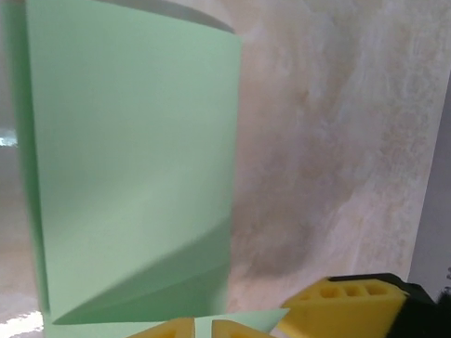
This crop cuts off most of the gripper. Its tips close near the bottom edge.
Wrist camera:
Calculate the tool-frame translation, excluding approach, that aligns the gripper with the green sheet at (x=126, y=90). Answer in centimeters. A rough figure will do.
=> left: 3 cm, up: 5 cm
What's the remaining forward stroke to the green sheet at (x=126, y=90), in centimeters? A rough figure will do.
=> 6 cm
